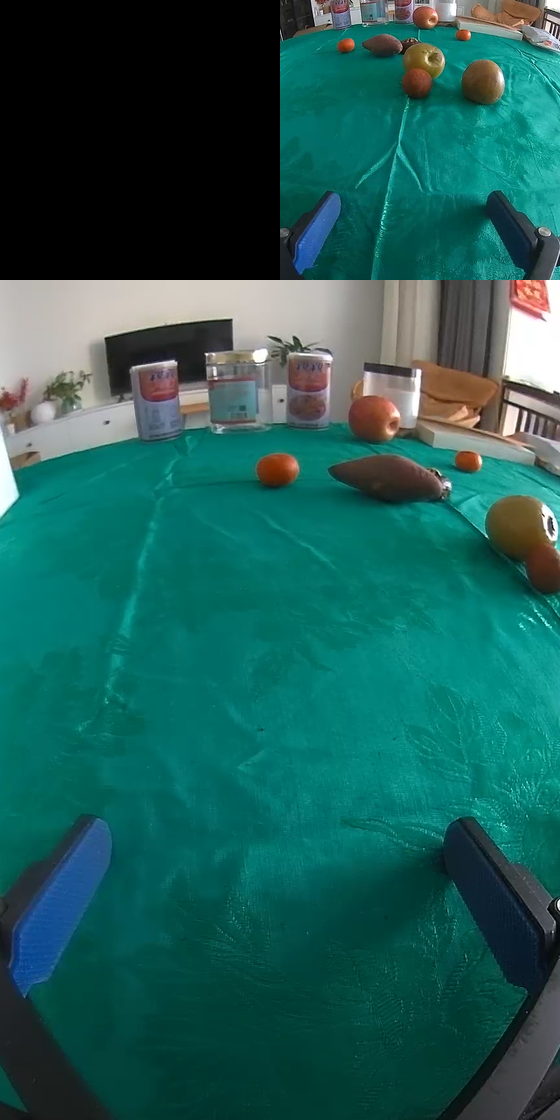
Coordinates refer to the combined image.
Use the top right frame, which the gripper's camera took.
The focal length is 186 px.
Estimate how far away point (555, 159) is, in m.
0.135
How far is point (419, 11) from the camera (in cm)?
39.9
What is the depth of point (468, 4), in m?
2.159
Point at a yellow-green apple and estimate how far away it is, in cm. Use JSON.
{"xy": [423, 59], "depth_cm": 19.4}
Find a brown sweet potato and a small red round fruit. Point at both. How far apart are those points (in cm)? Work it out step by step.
Brown sweet potato: pixel (381, 46), depth ≈ 26.6 cm
Small red round fruit: pixel (416, 82), depth ≈ 18.4 cm
Offset in the image plane ≈ 10.6 cm
Depth offset = 26.6 - 18.4 = 8.2 cm
Straight-line distance = √(offset in the image plane² + depth offset²) = √(10.6² + 8.2²) = 13.4 cm
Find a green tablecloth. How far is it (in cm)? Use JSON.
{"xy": [379, 120], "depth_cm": 17.1}
